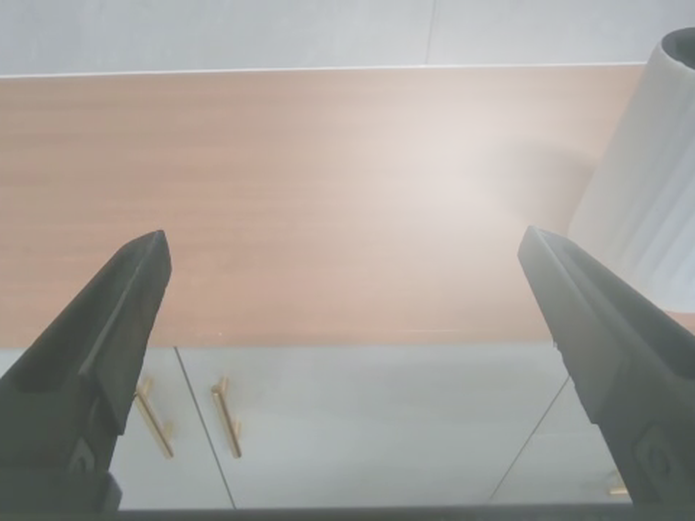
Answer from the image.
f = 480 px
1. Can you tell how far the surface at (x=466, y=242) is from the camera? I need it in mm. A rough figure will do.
502mm
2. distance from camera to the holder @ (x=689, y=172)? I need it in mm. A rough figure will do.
362mm
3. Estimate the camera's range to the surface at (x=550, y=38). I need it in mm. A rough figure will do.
851mm
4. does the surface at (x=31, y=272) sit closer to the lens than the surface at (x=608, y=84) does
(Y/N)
Y
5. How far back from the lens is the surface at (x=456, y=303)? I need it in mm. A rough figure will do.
436mm
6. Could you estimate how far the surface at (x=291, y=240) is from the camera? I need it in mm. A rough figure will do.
493mm
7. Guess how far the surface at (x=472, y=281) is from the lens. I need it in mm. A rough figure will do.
458mm
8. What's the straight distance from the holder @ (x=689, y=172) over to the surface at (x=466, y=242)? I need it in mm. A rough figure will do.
196mm
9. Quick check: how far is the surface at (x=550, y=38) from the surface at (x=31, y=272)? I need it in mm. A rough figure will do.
889mm
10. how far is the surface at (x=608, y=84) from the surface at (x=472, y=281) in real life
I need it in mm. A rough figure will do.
598mm
